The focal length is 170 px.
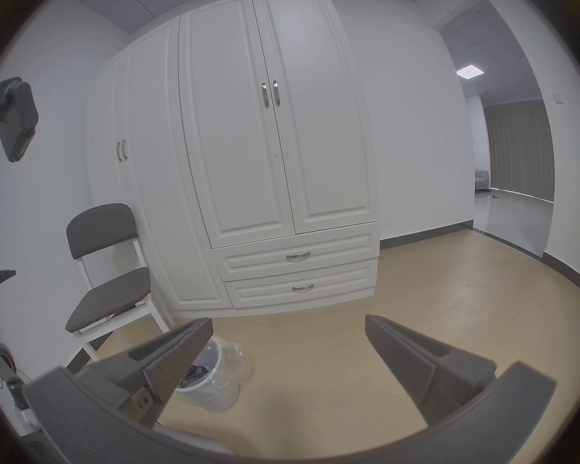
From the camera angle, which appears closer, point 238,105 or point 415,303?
point 238,105

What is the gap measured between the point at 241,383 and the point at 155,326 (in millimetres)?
760

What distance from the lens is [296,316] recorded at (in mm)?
831

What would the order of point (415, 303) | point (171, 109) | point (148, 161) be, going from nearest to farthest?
1. point (171, 109)
2. point (148, 161)
3. point (415, 303)

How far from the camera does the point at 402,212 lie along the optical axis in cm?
120.8

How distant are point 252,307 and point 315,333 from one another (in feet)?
1.22

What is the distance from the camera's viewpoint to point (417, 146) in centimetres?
103.2

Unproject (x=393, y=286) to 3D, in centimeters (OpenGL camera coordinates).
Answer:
(63.3, -32.7, -89.3)

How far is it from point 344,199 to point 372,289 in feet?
1.73

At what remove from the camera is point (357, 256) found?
76.6 cm

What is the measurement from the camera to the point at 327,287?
0.82 meters

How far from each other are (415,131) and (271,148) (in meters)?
1.20

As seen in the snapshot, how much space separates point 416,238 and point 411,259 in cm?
34.4

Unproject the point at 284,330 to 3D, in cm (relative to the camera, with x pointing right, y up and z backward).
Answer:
(-2.6, -48.8, -75.0)

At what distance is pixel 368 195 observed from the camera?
68.8cm

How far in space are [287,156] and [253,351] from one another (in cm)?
86.4

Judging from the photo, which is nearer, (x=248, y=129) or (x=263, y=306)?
(x=248, y=129)

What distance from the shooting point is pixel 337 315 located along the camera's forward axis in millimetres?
783

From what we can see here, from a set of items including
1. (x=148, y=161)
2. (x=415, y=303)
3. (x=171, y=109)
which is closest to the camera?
(x=171, y=109)

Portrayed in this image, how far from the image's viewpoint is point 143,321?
0.84 meters

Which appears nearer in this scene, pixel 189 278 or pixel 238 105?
pixel 238 105

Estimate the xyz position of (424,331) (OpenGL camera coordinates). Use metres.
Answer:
(0.610, -0.440, -0.550)

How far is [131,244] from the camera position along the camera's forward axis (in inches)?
27.88
